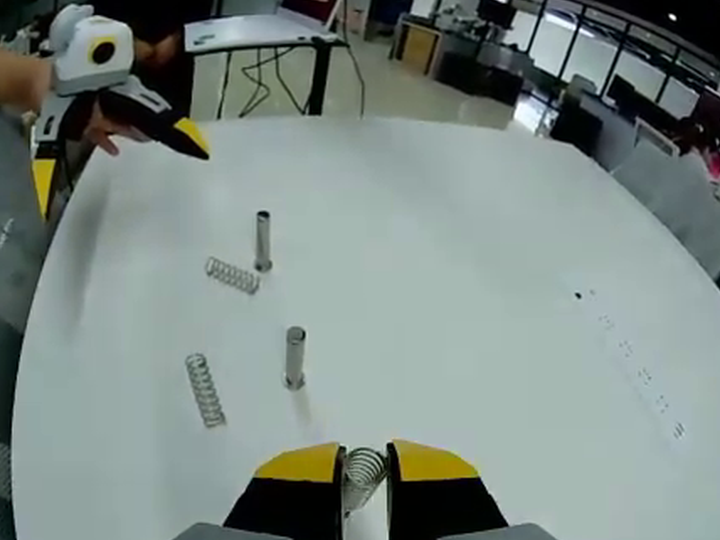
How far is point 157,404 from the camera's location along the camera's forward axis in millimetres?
204

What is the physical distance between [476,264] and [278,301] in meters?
0.220

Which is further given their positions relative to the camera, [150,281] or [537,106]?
[537,106]

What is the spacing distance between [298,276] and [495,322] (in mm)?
190

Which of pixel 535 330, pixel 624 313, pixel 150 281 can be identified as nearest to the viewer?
pixel 150 281

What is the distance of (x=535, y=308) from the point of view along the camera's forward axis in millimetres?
348

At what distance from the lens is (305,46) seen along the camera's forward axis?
528 millimetres

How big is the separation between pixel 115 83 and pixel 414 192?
0.384m

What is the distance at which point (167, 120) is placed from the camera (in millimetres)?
273

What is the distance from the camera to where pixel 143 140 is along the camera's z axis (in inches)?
12.25

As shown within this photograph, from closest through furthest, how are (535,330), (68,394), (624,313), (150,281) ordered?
(68,394) → (150,281) → (535,330) → (624,313)

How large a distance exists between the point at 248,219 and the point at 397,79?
4352 millimetres

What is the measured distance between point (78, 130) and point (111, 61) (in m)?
0.081

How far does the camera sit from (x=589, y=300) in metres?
0.381

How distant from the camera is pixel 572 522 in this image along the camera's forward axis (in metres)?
0.183

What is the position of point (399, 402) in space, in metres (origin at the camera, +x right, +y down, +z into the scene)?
(0.029, 0.096, 0.245)

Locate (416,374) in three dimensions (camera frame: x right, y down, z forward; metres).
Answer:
(0.044, 0.080, 0.265)

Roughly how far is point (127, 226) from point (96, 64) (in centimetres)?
18.0

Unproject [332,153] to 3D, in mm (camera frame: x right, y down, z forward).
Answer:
(-41, -174, 510)

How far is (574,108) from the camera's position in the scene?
357.2cm

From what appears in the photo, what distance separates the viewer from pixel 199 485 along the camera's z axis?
173 millimetres

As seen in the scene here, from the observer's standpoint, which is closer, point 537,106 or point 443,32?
point 443,32
